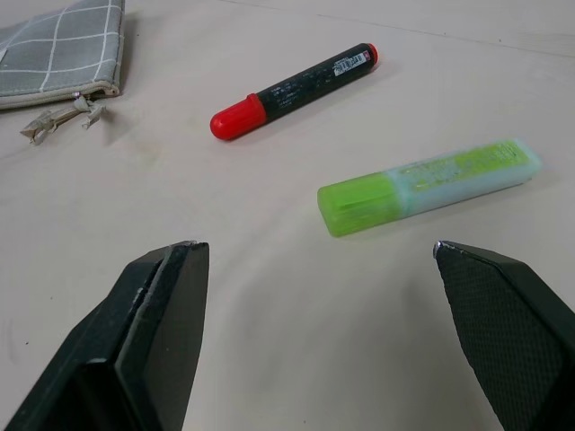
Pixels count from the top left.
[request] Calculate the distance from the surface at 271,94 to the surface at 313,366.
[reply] 0.155 meters.
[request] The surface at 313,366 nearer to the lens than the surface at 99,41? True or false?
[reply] True.
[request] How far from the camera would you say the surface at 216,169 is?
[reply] 0.204 meters.
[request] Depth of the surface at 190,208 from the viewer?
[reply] 0.188 meters.
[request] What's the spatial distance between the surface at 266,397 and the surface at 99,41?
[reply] 0.284 meters.
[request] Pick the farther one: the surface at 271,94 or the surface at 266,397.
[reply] The surface at 271,94.
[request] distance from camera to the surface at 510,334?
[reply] 0.068 meters.
